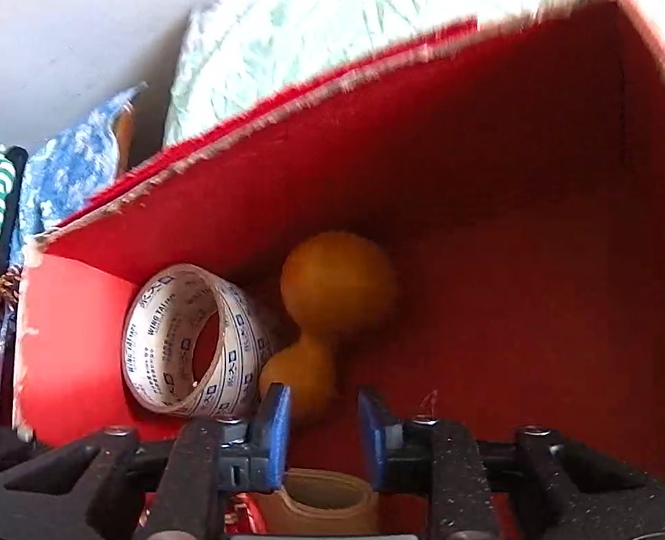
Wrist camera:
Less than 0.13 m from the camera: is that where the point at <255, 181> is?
No
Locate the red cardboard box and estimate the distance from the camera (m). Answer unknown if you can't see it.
<460, 147>, 0.21 m
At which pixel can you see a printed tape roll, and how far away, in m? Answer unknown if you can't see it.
<190, 340>, 0.33 m
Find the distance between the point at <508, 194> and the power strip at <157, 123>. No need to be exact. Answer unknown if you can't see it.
unknown
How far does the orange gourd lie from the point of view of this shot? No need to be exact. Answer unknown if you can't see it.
0.24 m
